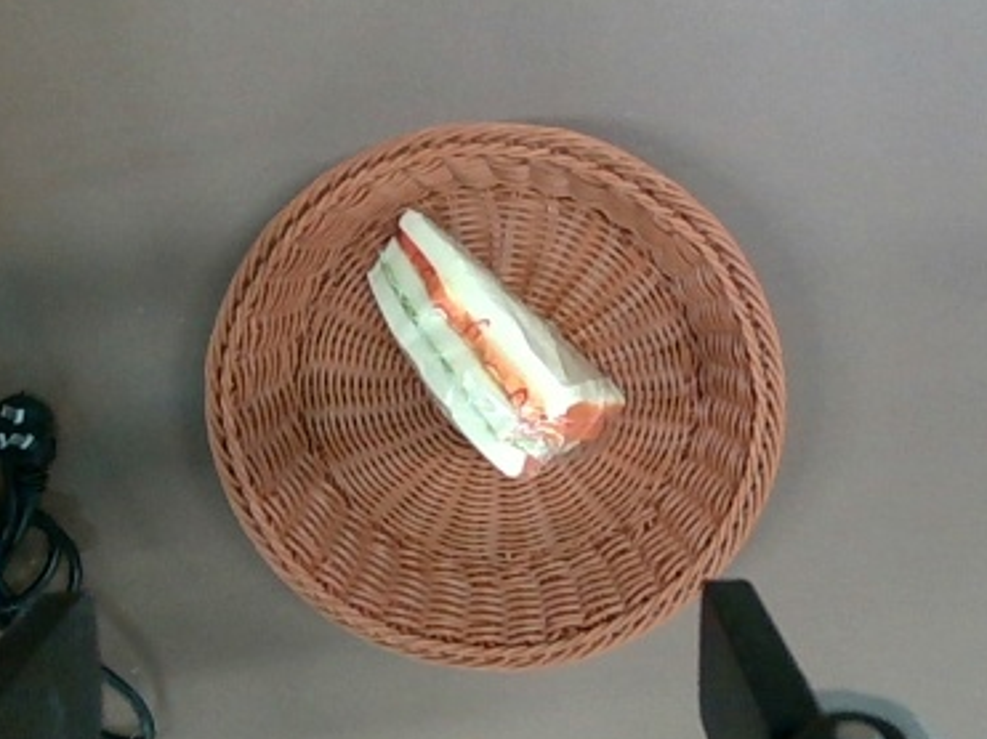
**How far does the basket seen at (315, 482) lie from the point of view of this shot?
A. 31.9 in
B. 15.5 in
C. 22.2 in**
C

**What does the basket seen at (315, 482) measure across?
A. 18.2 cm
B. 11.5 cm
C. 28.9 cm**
C

